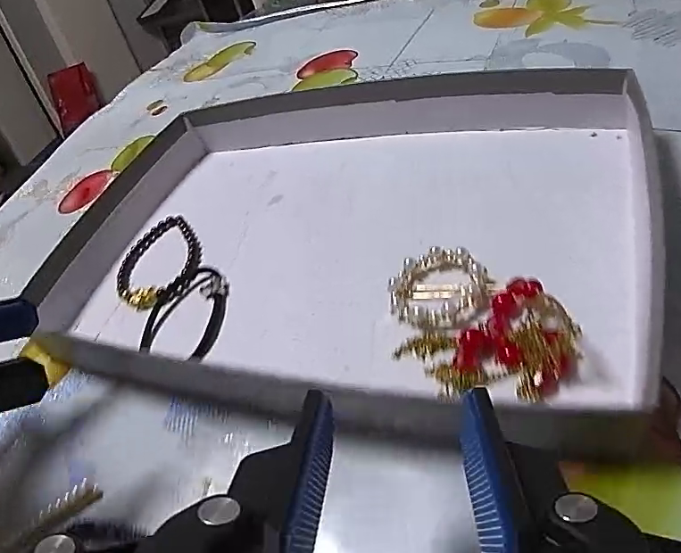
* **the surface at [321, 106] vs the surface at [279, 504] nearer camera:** surface at [279, 504]
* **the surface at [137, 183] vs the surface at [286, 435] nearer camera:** surface at [286, 435]
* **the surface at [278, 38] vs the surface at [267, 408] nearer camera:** surface at [267, 408]
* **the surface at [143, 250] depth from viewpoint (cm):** 31
